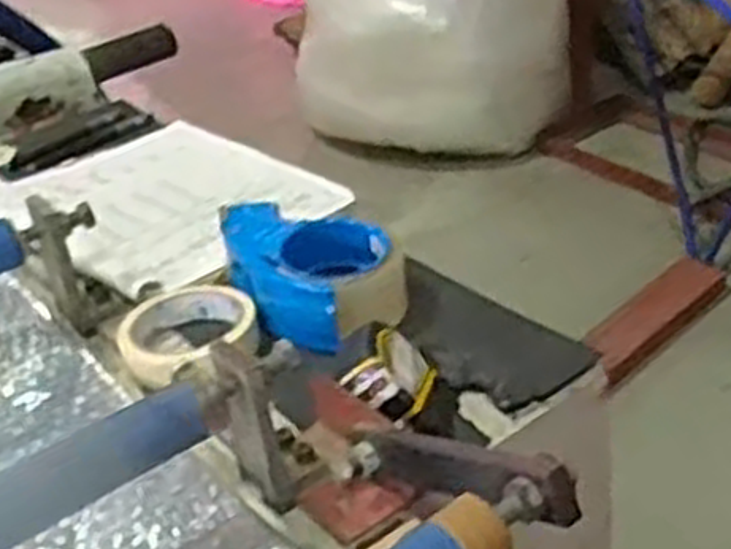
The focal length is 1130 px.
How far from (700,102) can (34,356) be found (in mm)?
2239

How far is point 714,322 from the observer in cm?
180.0

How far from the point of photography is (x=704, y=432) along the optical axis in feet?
5.700

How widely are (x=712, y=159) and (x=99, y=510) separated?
7.397 ft

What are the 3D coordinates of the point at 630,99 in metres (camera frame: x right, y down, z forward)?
(0.647, -0.425, 2.666)

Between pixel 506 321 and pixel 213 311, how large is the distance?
21.5 cm

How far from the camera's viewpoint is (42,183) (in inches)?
42.18

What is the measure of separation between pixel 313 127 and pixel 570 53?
671 mm

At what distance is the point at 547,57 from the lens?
2.593 m

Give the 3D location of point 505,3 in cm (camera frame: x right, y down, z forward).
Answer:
(31.5, -59.7, 246.1)

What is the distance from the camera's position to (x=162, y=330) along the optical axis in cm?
84.0

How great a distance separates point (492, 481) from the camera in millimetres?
537

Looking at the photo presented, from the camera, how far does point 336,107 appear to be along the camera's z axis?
269.7 centimetres

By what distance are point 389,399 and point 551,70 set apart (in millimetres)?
2046

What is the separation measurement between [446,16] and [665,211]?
0.634m

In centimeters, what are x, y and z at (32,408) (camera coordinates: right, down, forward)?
(-21.6, 8.8, 77.4)

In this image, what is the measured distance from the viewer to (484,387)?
2.377 feet

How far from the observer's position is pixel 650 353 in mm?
1735
